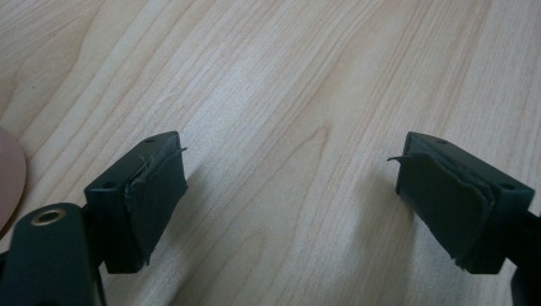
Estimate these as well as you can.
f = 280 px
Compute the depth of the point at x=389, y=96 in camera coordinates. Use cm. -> It's about 12.0 centimeters away.
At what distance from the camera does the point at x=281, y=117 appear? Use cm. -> It's roughly 11.5 centimeters from the lens.
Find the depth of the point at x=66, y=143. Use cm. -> Close to 10.9 centimeters.
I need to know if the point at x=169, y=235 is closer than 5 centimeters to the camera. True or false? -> false
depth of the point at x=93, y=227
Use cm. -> 6.1 centimeters.
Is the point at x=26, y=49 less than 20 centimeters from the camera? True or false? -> true
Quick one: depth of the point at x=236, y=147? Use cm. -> Estimated at 10.9 centimeters.
